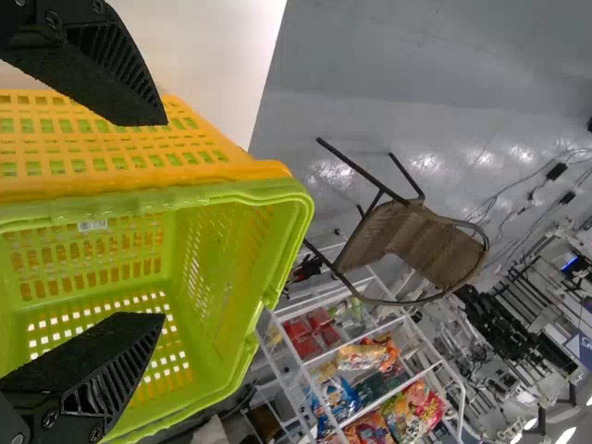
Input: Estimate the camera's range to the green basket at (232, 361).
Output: 0.44m
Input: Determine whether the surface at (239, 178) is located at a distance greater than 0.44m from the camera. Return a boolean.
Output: false
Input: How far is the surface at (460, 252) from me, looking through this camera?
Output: 1.69m
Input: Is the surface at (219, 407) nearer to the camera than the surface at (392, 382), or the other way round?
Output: the surface at (392, 382)
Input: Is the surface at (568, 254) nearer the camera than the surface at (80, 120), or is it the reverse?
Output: the surface at (80, 120)
